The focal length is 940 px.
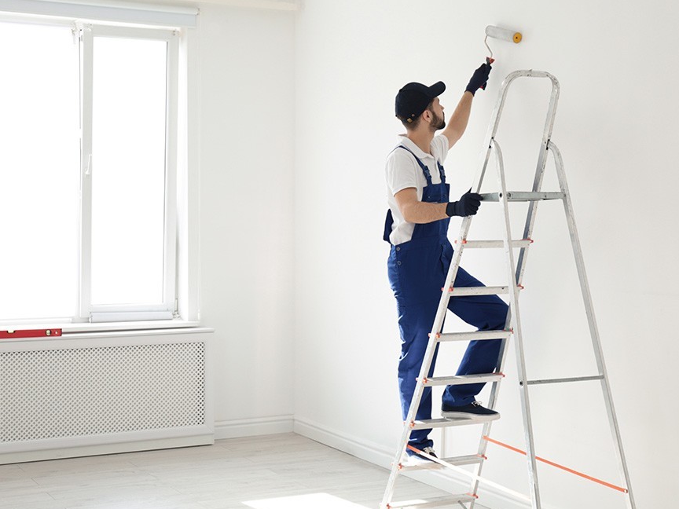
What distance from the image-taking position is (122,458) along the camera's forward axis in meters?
5.42

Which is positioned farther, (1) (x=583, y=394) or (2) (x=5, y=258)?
(2) (x=5, y=258)

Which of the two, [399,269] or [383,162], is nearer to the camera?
[399,269]

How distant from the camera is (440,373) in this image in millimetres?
4662

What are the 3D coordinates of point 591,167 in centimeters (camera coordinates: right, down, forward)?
(100, -34, 371)

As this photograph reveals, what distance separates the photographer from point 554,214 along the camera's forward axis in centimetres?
390

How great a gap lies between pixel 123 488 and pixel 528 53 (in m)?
2.86

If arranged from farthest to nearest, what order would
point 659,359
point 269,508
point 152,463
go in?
point 152,463 > point 269,508 > point 659,359

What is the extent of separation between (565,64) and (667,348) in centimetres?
123

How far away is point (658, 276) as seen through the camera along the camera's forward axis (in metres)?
3.44

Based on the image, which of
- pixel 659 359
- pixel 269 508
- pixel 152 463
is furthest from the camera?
pixel 152 463

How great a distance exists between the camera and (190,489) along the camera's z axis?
15.5ft

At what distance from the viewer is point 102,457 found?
544 centimetres

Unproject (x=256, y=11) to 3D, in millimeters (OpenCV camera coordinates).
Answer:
(-524, -1540, 5991)

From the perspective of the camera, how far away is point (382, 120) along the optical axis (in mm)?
5154

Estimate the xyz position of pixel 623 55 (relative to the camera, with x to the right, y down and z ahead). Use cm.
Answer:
(108, -76, 356)

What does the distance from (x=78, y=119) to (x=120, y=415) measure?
5.82 feet

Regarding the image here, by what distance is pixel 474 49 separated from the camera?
4.41 meters

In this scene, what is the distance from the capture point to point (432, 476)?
186 inches

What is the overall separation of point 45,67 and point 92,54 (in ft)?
0.92

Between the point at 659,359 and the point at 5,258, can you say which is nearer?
the point at 659,359

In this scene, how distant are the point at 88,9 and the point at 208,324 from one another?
2.00 m

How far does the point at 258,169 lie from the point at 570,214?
2.86m
